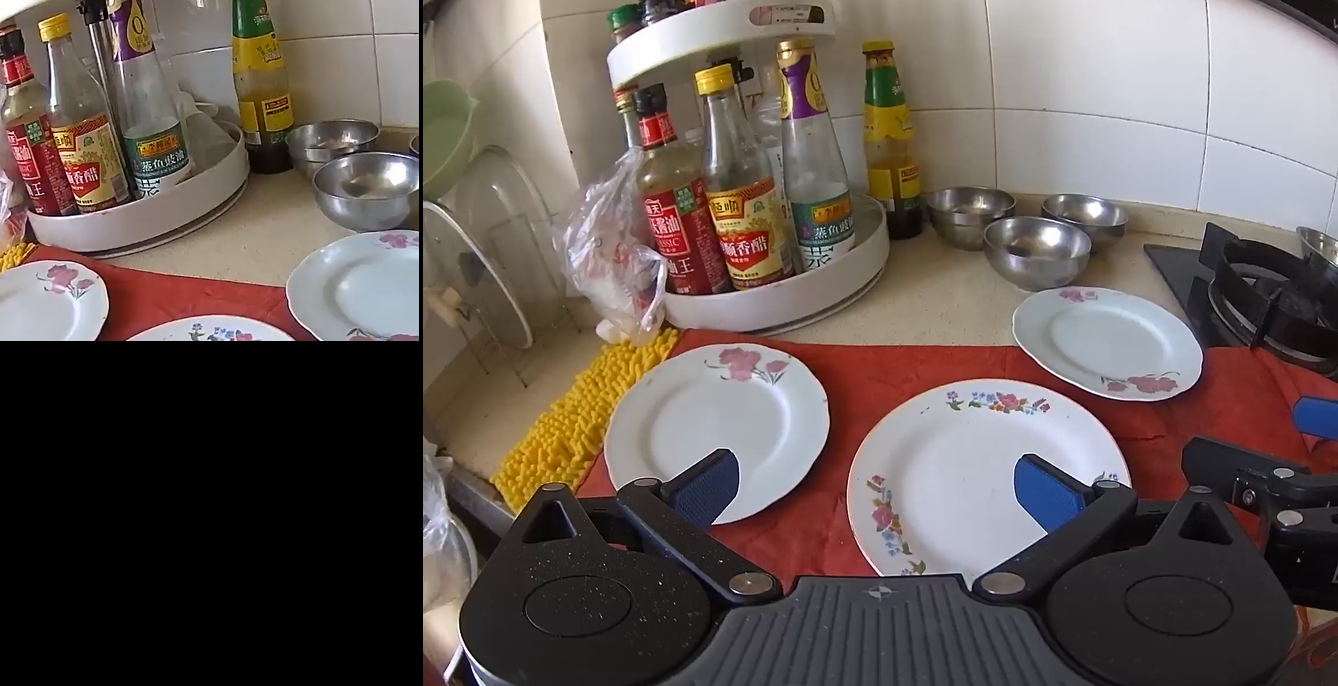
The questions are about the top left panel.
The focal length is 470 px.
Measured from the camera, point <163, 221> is 20 in away.
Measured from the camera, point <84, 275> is 17 in away.
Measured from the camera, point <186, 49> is 28 in away.
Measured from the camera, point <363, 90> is 23 in away.
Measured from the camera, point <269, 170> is 24 in away.
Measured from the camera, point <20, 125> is 19 in away.
